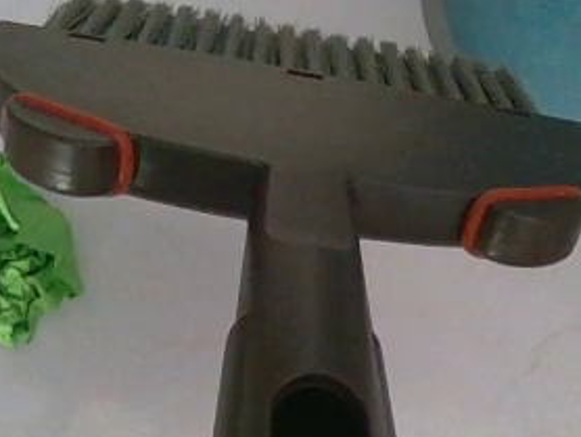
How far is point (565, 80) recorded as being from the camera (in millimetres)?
389

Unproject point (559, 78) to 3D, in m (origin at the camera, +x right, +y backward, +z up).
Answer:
(0.126, -0.391, 0.065)

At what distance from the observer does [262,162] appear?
0.16 m

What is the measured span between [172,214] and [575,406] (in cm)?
23.3

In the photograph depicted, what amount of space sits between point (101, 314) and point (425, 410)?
0.16 metres

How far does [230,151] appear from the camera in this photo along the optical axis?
163 mm

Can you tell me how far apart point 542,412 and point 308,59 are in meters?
0.28

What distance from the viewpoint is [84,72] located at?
0.18 m

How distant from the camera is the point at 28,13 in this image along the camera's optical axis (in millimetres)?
379

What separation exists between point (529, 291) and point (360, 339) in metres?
0.34

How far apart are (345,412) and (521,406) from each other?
0.34m

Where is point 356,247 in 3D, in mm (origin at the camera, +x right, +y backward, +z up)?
(11, -138, -5)

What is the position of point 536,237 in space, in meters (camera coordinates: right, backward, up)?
(0.051, -0.171, -0.004)

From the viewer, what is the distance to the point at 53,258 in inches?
12.93

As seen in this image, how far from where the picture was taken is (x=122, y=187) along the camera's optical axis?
0.17m

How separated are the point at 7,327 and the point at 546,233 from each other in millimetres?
230

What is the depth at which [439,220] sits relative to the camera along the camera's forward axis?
169 millimetres

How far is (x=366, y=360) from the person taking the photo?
0.367 ft

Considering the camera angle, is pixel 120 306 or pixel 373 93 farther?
pixel 120 306
